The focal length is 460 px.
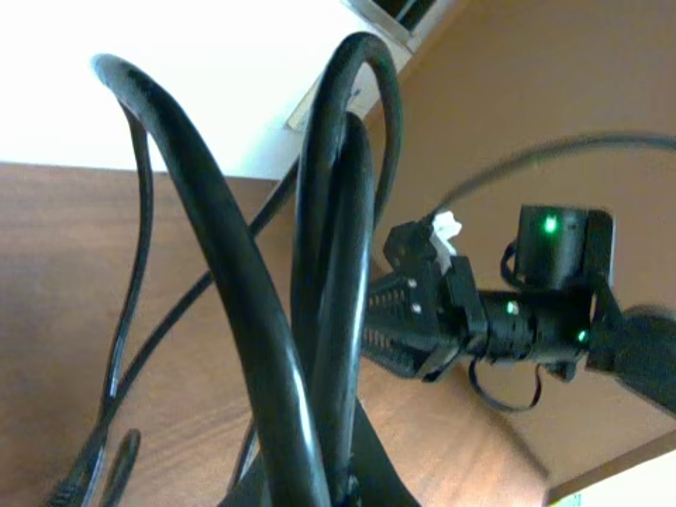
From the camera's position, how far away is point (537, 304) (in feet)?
1.139

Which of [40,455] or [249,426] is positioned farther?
[249,426]

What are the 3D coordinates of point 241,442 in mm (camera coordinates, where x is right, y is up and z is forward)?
(-104, -205, 492)

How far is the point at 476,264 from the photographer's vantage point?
37.52 inches

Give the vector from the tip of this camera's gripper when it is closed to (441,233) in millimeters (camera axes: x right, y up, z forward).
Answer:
(90, 51, 295)

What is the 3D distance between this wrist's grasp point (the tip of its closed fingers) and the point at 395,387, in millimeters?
691

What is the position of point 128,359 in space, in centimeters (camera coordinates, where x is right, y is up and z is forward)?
(-22.0, -11.2, 47.6)

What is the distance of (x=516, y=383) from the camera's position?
3.018 feet

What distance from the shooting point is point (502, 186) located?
3.006 ft

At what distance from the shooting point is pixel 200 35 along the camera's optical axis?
1.973 feet

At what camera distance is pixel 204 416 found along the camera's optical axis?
48.7cm

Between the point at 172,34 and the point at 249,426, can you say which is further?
the point at 172,34

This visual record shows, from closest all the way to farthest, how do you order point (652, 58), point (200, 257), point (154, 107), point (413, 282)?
point (154, 107) → point (413, 282) → point (200, 257) → point (652, 58)

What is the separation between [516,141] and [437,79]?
0.219 meters

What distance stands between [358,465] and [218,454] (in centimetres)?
45.6

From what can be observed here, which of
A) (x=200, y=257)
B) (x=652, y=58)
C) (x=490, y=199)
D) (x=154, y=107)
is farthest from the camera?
(x=490, y=199)

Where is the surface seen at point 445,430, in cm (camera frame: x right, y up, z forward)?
(17.9, -29.4, 75.9)

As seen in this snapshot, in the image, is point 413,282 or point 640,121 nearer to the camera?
point 413,282

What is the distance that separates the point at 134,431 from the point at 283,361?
44.0 centimetres

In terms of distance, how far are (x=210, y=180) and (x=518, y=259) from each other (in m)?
0.347

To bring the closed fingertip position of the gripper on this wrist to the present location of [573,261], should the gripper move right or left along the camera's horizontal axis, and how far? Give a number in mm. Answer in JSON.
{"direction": "right", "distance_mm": 180}

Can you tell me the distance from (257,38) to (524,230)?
50.0 cm

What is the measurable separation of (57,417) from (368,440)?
1.381 feet

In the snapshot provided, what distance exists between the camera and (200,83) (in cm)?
66.5

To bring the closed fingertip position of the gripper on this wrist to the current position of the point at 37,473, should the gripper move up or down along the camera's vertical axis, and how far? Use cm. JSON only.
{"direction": "down", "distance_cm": 14.0}

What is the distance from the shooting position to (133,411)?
0.439 meters

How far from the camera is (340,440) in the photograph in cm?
6.9
